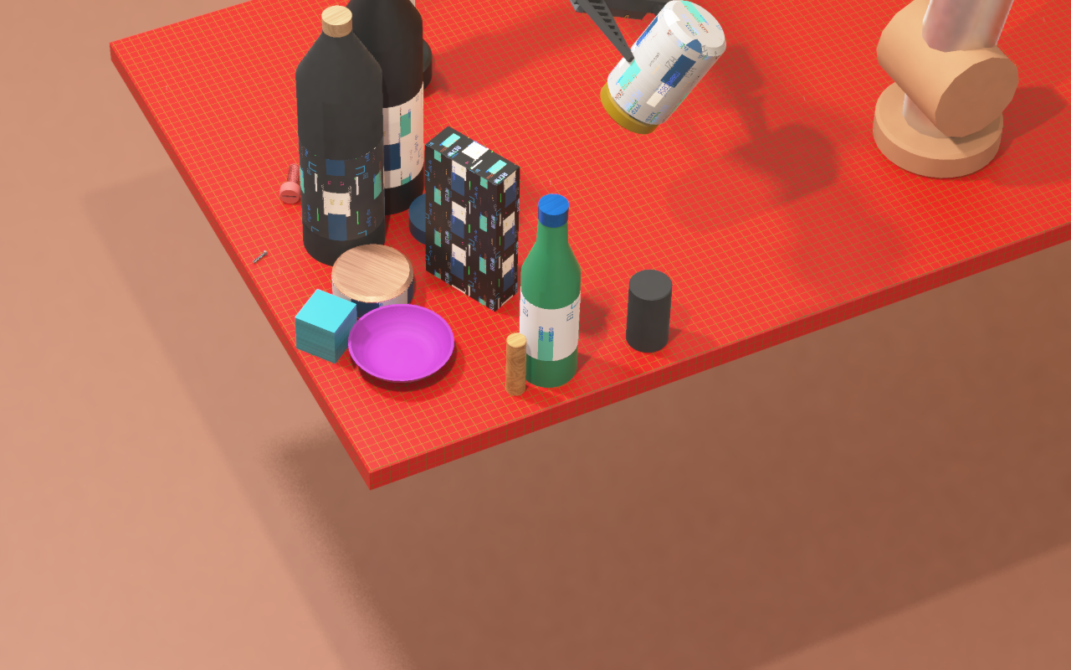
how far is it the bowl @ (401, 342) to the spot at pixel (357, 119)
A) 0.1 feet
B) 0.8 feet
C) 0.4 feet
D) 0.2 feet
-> B)
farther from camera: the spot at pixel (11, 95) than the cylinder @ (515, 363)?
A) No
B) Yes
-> B)
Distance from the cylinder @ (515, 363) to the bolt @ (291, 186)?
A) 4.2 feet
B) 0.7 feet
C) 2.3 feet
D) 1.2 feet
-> D)
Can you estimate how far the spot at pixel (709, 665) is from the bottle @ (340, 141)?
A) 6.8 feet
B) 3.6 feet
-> B)
